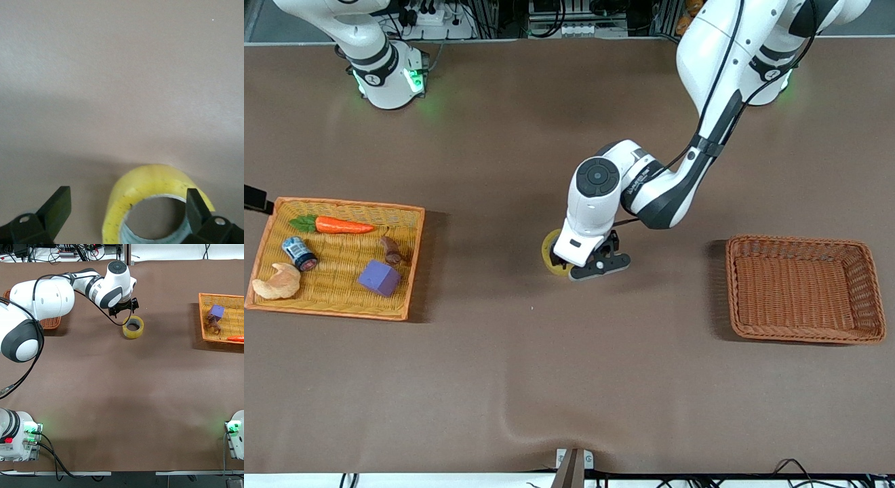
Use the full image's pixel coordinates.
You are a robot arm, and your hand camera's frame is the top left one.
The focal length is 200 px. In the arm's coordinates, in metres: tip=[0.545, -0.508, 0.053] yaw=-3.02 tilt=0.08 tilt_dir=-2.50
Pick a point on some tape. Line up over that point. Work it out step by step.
Tape: pixel (150, 185)
Where the gripper would land: (129, 193)
Error right in the picture ~ 0.019 m
Error up in the picture ~ 0.007 m
Picture right, in the arm's axes = (cos(yaw), sin(yaw)) = (cos(-3.02), sin(-3.02)) = (-0.993, -0.121)
Picture up, in the arm's axes = (-sin(yaw), cos(yaw)) = (0.121, -0.993)
Move = error right * picture right + error up * picture up = 0.019 * (-0.993, -0.121) + 0.007 * (0.121, -0.993) = (-0.018, -0.009) m
Target = tip + move = (0.545, -0.508) + (-0.018, -0.009) = (0.527, -0.517) m
Length of the move = sqrt((-0.018)**2 + (-0.009)**2) = 0.02012 m
Lined up before moving (within 0.02 m)? 0.02012 >= 0.02, so no
